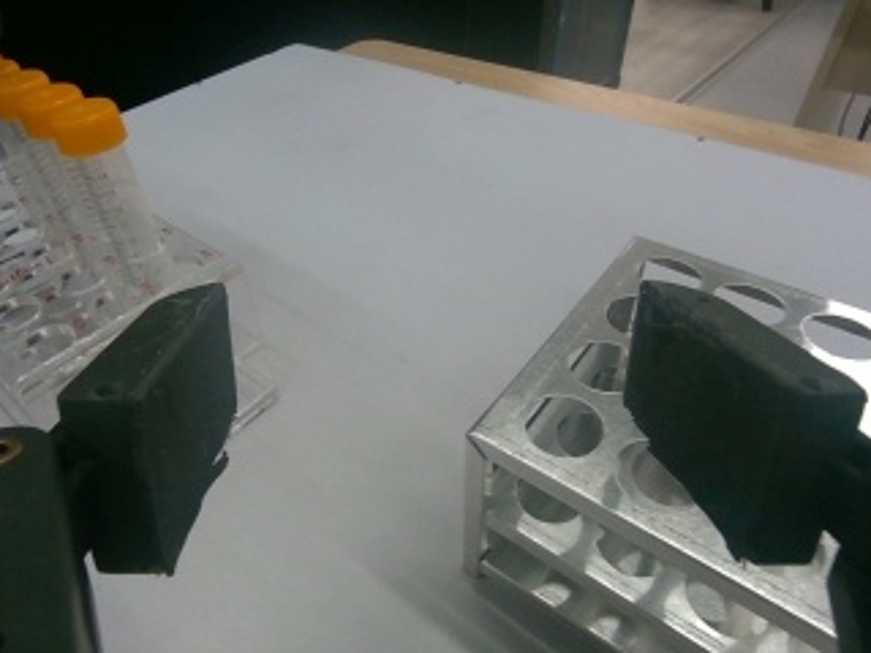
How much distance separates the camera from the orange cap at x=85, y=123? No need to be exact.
That's 18 cm.

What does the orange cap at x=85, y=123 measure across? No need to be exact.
I'd put it at 2 cm.

